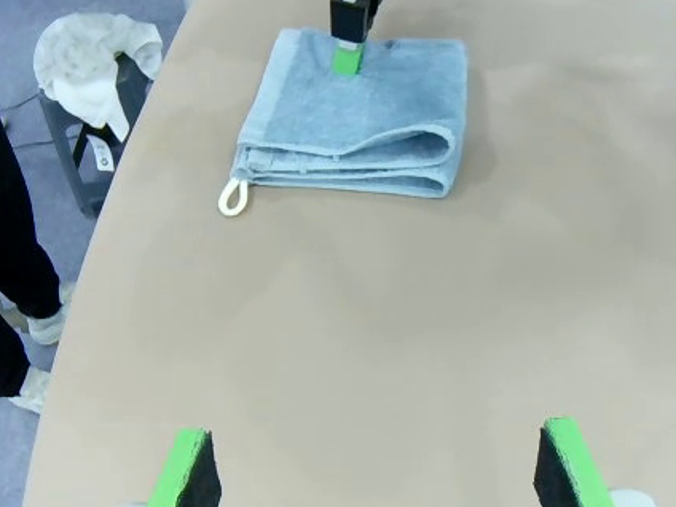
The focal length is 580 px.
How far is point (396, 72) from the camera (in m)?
0.49
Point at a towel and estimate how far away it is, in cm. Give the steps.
Position in the image: (380, 129)
Opposite edges: (246, 121), (463, 134)
Apparent span = √((463 - 246)² + (134 - 121)²) = 217 px
True span ≈ 18.1 cm
Distance = focal length × true span / apparent span = 580 × 18.1 / 217 = 48.4 cm
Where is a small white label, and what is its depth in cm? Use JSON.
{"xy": [102, 157], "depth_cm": 135.5}
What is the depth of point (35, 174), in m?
1.67
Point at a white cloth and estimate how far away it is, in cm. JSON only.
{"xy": [78, 47], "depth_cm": 120.2}
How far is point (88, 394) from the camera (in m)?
0.35
